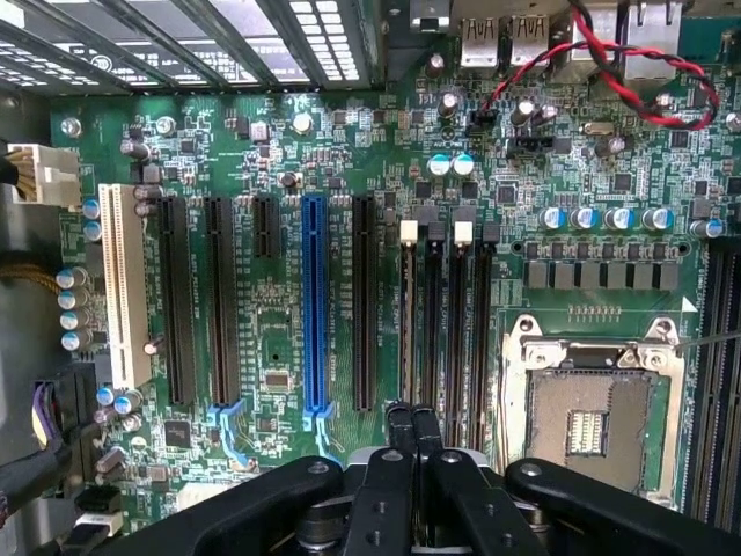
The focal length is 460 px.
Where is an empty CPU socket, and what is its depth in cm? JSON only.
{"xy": [596, 418], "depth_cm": 19.4}
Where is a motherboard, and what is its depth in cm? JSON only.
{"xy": [279, 152], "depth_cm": 18.9}
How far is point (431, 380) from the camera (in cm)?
19.5
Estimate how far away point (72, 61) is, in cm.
15.4
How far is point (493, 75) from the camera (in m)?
0.178
